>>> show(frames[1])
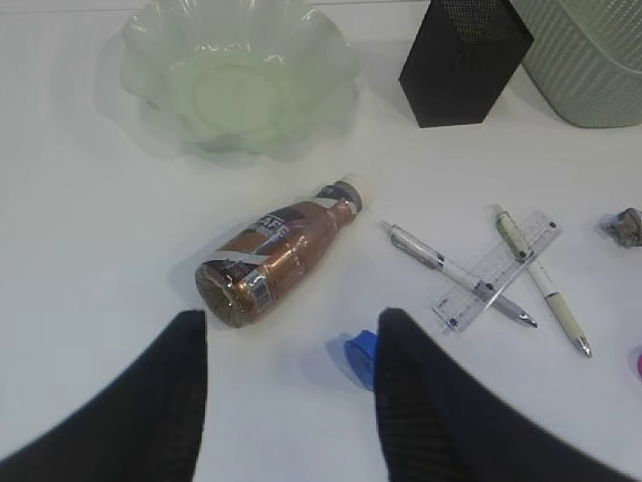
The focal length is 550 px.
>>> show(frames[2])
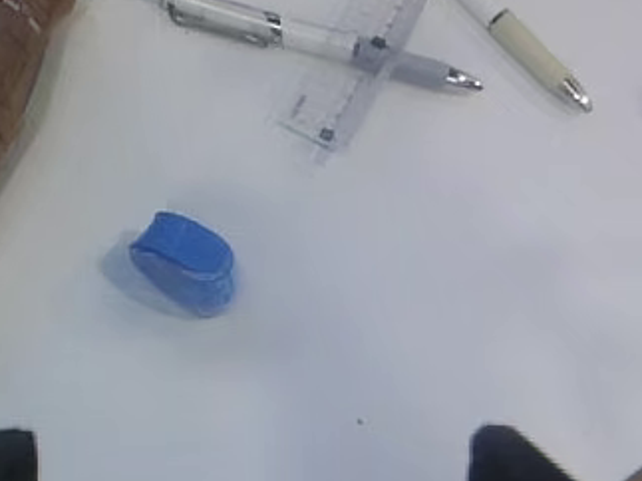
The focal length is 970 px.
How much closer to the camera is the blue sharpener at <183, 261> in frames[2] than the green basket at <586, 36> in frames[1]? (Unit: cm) 20.5 cm
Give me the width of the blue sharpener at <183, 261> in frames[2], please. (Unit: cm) 3.9 cm
